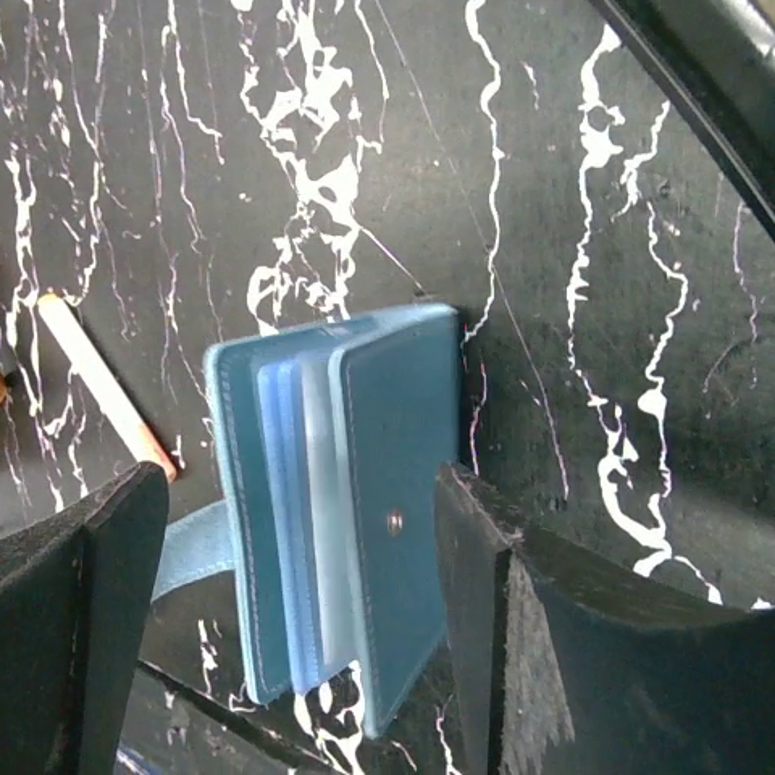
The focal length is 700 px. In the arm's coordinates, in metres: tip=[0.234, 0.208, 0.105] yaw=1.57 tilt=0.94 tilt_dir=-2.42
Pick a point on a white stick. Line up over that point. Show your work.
White stick: pixel (52, 310)
Going straight down, the gripper lands at: (501, 402)
Gap right in the picture ≈ -0.250 m
Gap up in the picture ≈ 0.013 m
Picture right, in the arm's axes = (cos(yaw), sin(yaw)) = (cos(1.57), sin(1.57)) = (0.001, 1.000)
Picture up, in the arm's axes = (-sin(yaw), cos(yaw)) = (-1.000, 0.001)
Move = gap right × picture right + gap up × picture up = -0.250 × (0.001, 1.000) + 0.013 × (-1.000, 0.001) = (-0.013, -0.250) m
New position = tip + move = (0.234, 0.208) + (-0.013, -0.250) = (0.221, -0.042) m
Distance to move = √((-0.013)² + (-0.250)²) = 0.250 m
Lined up already (within 0.02 m)? 0.250 ≥ 0.02, so no
